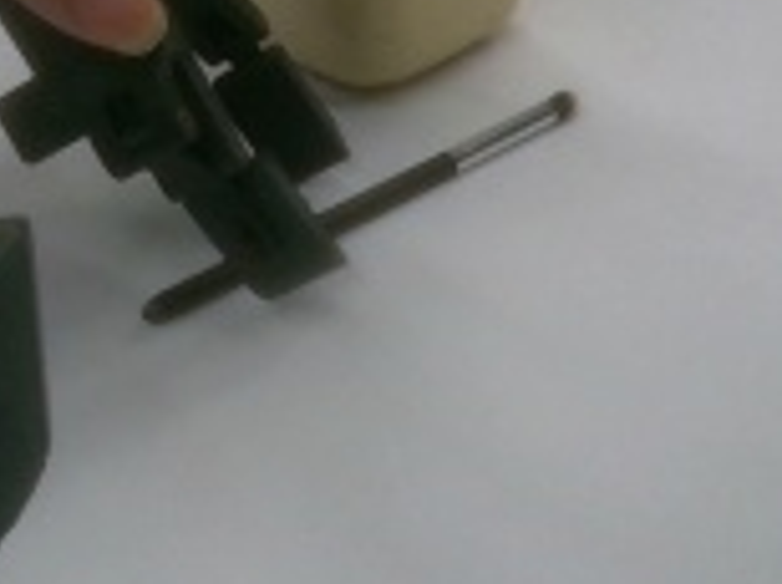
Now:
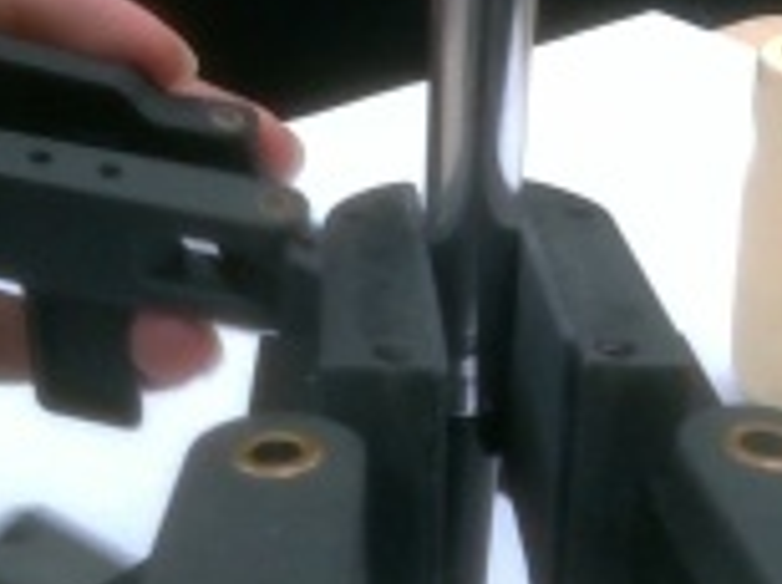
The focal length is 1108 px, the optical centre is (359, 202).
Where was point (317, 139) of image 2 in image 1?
out of view
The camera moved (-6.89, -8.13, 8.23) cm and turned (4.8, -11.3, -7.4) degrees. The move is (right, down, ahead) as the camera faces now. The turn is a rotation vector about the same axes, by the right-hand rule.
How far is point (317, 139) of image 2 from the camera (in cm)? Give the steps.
Same point in image 1: out of view, so can't triangulate
Estimated depth: about 50.6 cm
